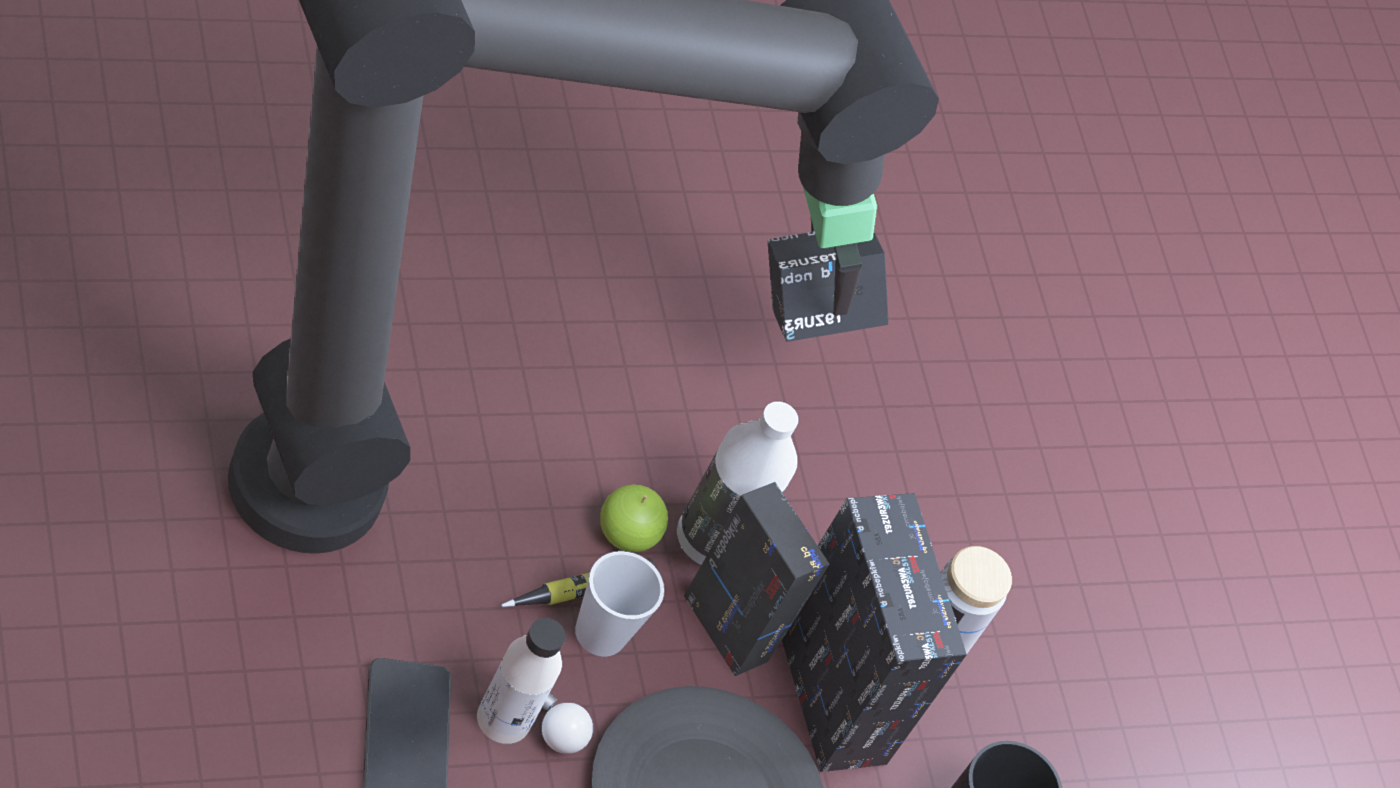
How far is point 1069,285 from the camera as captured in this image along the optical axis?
330.3 cm

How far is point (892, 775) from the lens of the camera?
293.8 cm

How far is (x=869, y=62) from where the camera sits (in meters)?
2.628

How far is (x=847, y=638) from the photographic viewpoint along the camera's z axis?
9.343ft

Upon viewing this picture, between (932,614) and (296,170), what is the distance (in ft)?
2.474

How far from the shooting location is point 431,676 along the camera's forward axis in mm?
2851

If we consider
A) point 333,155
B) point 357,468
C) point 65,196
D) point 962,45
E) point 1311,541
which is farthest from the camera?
point 962,45

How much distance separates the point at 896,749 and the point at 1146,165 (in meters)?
0.788

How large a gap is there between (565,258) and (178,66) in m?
0.401

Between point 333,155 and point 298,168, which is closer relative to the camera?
point 333,155

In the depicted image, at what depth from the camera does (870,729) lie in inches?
112.79

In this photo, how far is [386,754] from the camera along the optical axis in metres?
2.799

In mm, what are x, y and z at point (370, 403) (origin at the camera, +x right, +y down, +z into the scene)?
(-270, 8, 2765)

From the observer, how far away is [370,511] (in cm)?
289.1

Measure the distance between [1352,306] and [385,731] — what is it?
3.768 feet

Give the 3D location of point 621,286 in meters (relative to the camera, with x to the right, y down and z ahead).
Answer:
(-0.073, -0.100, 3.144)

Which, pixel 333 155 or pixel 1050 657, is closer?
pixel 333 155
